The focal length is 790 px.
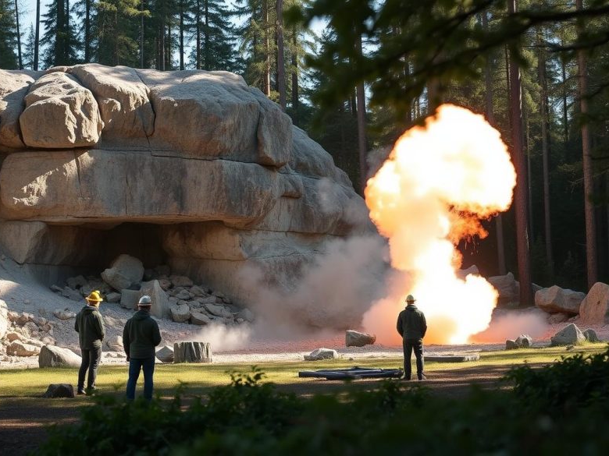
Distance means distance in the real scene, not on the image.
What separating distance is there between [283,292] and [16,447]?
934 inches

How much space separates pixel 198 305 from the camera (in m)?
32.2

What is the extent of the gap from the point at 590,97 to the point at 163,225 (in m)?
29.2

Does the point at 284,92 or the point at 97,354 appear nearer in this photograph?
the point at 97,354

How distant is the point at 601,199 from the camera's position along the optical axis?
782 cm

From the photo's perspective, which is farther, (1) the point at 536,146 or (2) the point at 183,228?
(1) the point at 536,146

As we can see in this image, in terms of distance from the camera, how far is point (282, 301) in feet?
110

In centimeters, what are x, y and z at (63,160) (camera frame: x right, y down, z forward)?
(-914, -255, 2973)

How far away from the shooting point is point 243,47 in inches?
1908

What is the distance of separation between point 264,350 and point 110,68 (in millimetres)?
13788

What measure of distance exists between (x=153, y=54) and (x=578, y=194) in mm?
31709

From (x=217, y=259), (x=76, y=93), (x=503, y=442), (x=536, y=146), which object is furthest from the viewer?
(x=536, y=146)

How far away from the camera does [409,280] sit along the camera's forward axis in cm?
3231

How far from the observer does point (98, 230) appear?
36.1 m

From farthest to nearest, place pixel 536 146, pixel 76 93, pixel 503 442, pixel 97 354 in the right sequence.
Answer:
1. pixel 536 146
2. pixel 76 93
3. pixel 97 354
4. pixel 503 442

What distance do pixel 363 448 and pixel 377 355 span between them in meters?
21.5

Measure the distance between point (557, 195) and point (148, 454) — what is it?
5010 centimetres

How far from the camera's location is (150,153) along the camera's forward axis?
31352mm

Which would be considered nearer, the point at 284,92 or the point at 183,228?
the point at 183,228

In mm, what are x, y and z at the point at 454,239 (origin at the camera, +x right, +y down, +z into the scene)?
(6355, 498, 33633)

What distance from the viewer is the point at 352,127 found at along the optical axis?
49.1 meters

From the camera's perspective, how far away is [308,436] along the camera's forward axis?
381 centimetres

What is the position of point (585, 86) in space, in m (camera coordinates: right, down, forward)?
(12.09, -6.10, 34.09)
